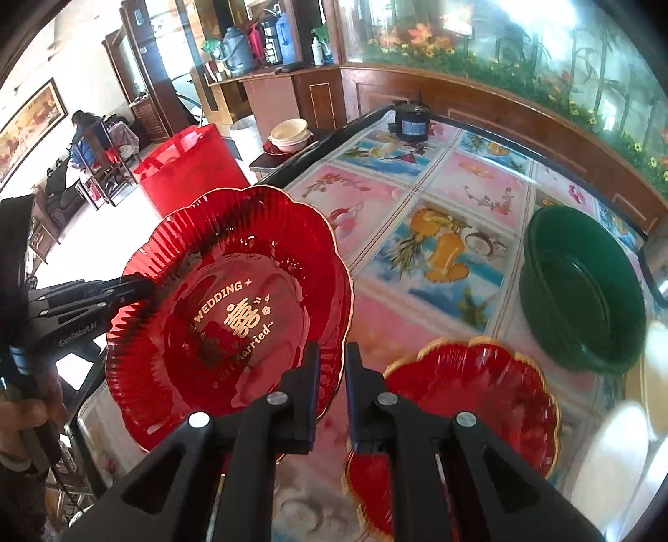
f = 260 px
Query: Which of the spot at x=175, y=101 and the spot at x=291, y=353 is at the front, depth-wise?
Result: spot at x=291, y=353
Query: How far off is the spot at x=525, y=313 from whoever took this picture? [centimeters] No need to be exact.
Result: 19
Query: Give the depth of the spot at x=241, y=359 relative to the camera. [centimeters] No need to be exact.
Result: 17
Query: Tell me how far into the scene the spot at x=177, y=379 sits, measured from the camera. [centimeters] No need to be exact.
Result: 16
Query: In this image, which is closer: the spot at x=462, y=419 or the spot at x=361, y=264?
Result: spot at x=462, y=419
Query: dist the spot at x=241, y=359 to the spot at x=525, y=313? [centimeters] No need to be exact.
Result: 24
